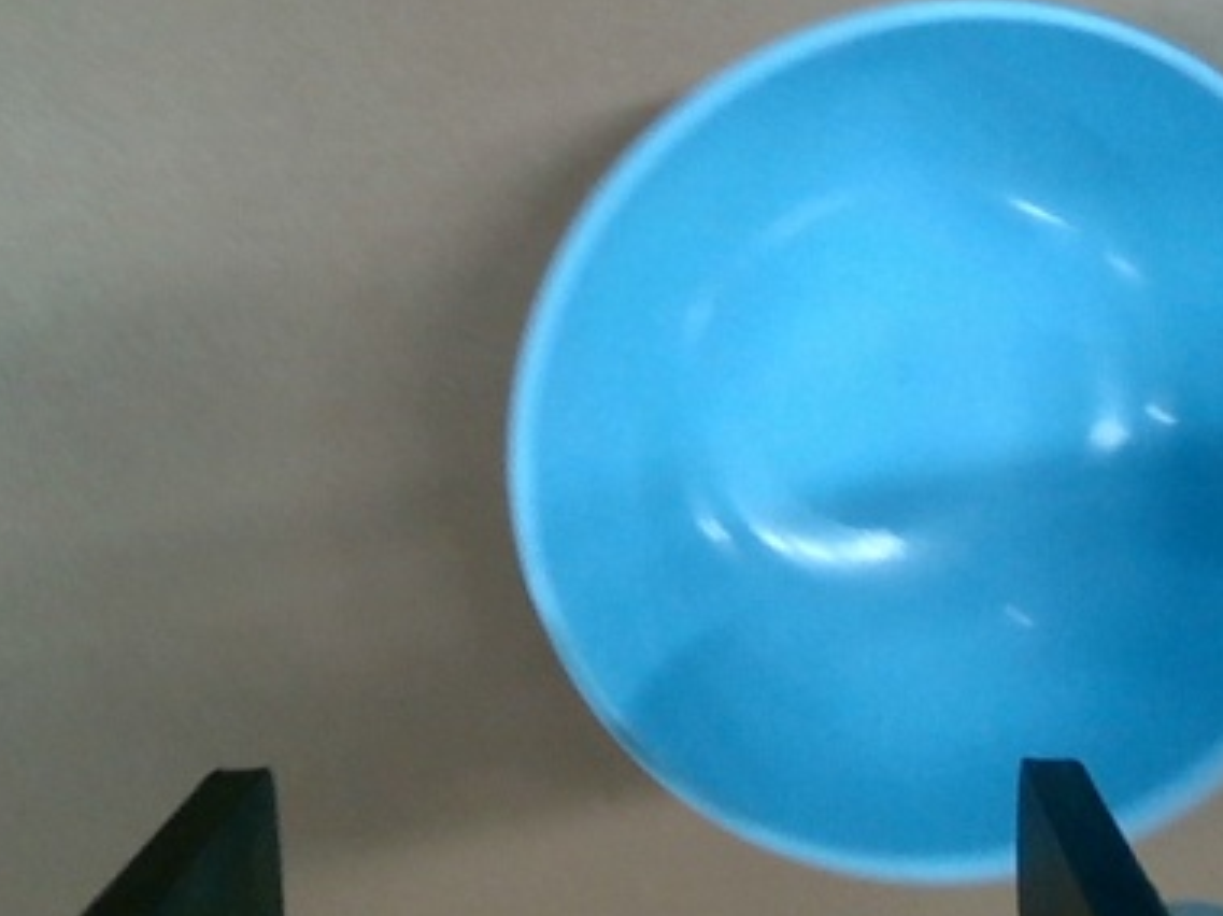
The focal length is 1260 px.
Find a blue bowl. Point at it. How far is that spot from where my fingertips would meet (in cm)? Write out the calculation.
Where the fingertips would meet: pixel (654, 789), depth ≈ 16.4 cm
Blue bowl: pixel (956, 433), depth ≈ 23.9 cm
Forward = object depth - fingertip depth = 23.9 - 16.4 = 7.5 cm
Right of the fingertips ≈ 5.3 cm
Down from the fingertips ≈ -4.0 cm
Distance = √(forward² + right² + down²) = √(7.5² + 5.3² + (-4.0)²) = 10.0 cm
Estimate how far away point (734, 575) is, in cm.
23.0
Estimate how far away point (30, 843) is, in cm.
23.4
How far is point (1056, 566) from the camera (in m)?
0.237
